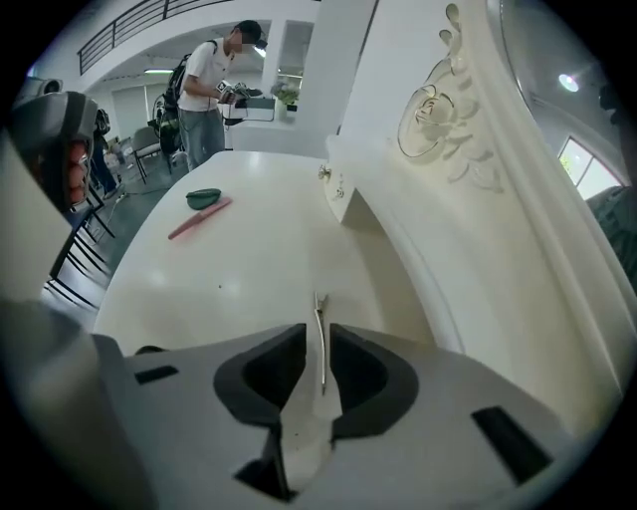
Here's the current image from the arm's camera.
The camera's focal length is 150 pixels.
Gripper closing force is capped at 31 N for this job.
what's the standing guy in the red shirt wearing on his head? Shirt's white; he's wearing a dark cap.
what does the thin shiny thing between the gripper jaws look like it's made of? It looks like it's made of metal.
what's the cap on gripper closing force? 31 N
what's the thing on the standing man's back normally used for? It's a backpack, used for carrying belongings.
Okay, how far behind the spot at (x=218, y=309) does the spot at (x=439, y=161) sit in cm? 3.6
